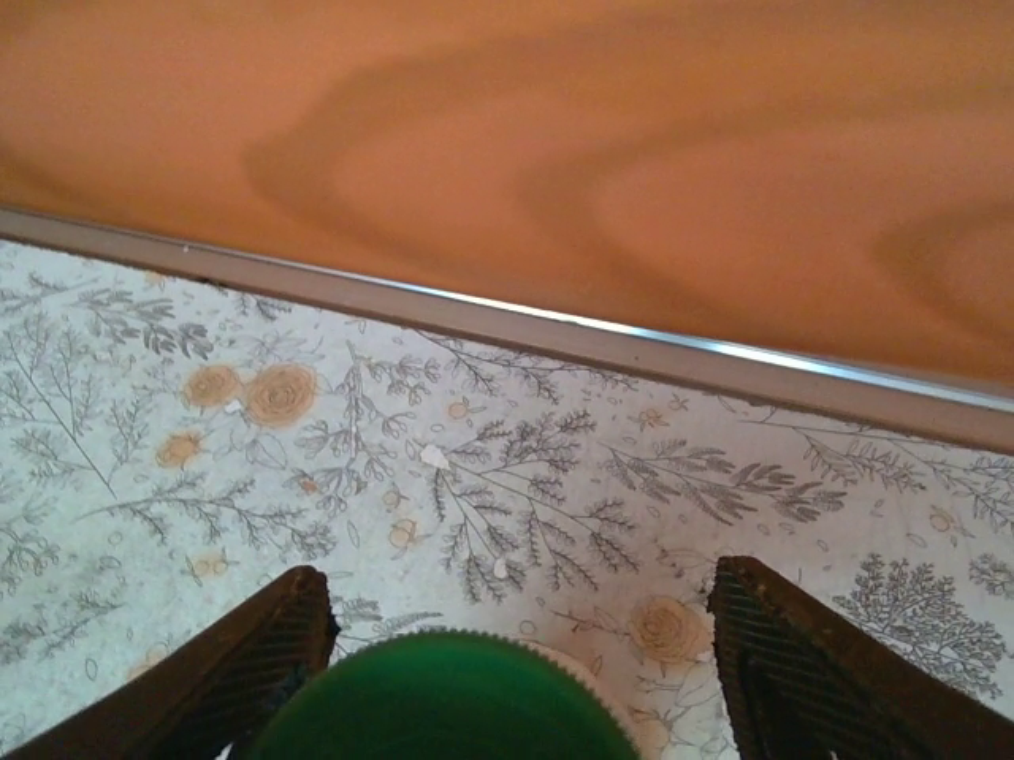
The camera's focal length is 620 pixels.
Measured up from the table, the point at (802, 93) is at 5 inches.
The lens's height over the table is 10 inches.
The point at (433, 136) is 3 inches above the table.
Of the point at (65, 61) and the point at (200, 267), the point at (65, 61) is higher.
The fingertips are 6 inches off the table.
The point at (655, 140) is 4 inches above the table.
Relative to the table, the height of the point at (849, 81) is 5 inches.
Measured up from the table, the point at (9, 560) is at 0 inches.
